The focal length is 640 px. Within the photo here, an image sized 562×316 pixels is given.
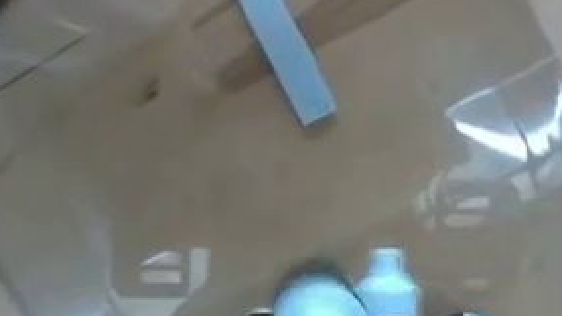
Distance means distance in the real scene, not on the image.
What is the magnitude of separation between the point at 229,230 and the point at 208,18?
0.170 ft

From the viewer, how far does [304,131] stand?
0.526 feet

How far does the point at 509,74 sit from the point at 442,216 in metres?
0.04

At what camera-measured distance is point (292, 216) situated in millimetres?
161

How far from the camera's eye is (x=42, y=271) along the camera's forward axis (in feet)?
0.53

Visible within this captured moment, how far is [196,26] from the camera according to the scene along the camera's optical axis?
6.31 inches

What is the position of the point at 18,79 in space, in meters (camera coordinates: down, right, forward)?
(-0.019, -0.065, 0.162)

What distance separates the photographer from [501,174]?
159mm

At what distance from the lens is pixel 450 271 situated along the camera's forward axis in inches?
6.31

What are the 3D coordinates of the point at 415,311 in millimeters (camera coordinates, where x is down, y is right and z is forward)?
(38, 34, 156)

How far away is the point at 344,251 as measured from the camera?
161 millimetres

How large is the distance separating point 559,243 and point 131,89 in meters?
0.11

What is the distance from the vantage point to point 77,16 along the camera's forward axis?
16.1 cm

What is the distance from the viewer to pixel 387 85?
16.0 centimetres

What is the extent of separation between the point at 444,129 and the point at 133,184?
0.259 ft

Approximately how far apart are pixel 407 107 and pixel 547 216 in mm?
45

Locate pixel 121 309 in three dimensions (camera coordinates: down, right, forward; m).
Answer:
(0.039, -0.042, 0.163)

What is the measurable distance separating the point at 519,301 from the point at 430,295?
0.02m
